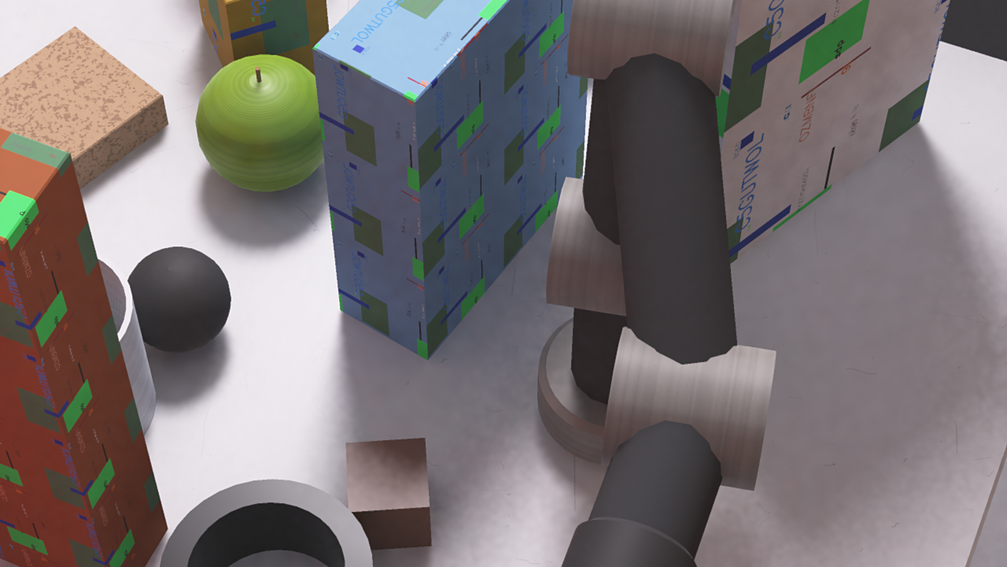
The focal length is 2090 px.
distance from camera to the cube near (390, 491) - 40.7 inches
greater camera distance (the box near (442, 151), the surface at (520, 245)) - The surface at (520, 245)
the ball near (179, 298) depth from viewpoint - 42.8 inches
